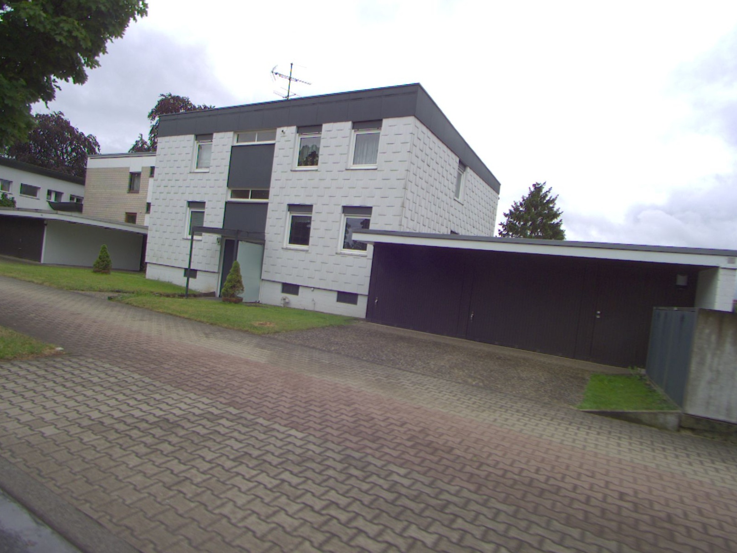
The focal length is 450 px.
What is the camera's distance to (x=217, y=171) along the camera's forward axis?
60.1 ft

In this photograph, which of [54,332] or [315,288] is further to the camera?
[315,288]

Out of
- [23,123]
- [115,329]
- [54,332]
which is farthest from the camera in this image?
[115,329]

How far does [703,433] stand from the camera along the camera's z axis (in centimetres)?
555

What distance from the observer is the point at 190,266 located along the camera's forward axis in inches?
659

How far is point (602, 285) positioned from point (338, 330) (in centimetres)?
595

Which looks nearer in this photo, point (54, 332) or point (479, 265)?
point (54, 332)

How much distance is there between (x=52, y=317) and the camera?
27.3ft

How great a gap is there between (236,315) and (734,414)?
928cm

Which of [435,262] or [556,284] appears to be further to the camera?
[435,262]

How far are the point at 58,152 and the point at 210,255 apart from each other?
57551 millimetres

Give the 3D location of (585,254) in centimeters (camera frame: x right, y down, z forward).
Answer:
(429, -42, 927)

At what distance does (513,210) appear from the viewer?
37.7 m

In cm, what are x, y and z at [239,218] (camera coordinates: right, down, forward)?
(-504, -218, 1761)

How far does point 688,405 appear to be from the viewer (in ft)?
18.5

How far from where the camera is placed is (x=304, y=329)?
10302 millimetres

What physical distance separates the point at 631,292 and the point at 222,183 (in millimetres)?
14679

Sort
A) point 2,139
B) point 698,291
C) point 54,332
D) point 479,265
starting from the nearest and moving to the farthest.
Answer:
1. point 2,139
2. point 54,332
3. point 698,291
4. point 479,265

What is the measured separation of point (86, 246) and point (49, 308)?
59.3 feet

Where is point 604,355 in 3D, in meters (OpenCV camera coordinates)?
(5.11, 1.65, 10.07)

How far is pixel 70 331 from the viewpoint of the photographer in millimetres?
7406

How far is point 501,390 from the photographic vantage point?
263 inches

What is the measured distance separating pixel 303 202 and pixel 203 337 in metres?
8.72
